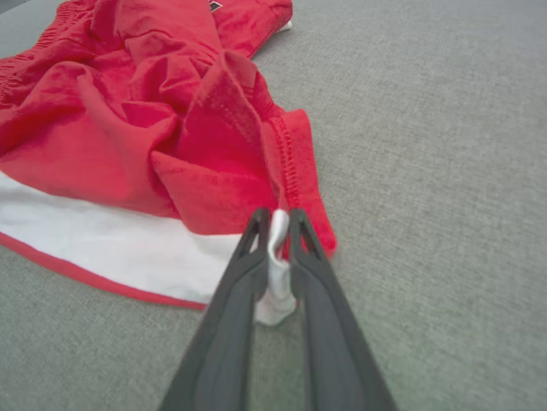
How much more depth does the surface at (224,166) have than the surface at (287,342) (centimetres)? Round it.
3

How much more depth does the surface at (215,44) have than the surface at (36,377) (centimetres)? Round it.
6

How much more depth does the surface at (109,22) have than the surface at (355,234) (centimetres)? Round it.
7

